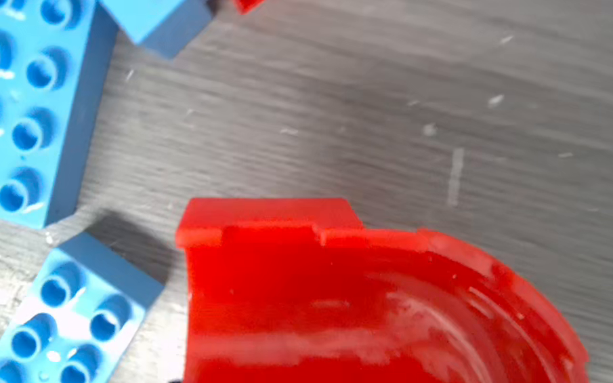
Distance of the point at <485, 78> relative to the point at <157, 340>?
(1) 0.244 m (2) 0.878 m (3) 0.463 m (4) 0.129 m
4
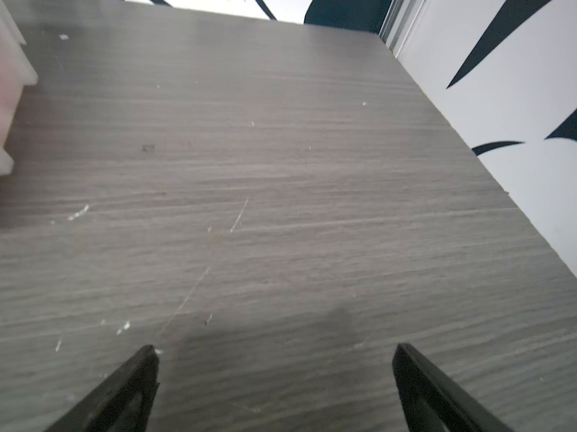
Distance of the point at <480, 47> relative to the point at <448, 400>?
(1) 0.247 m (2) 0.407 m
2
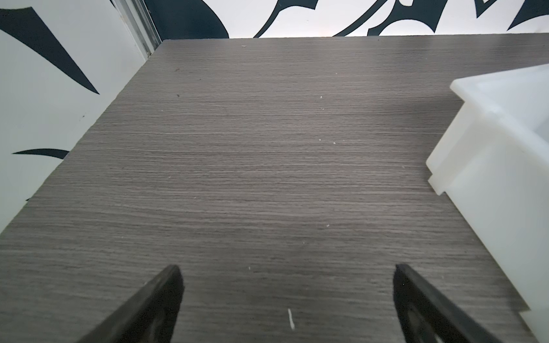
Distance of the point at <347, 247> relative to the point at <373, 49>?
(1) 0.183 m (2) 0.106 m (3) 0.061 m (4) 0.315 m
4
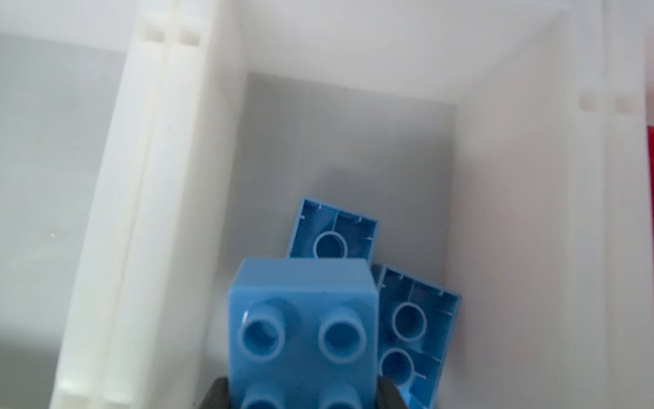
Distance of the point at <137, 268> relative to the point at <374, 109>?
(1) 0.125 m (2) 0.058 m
1
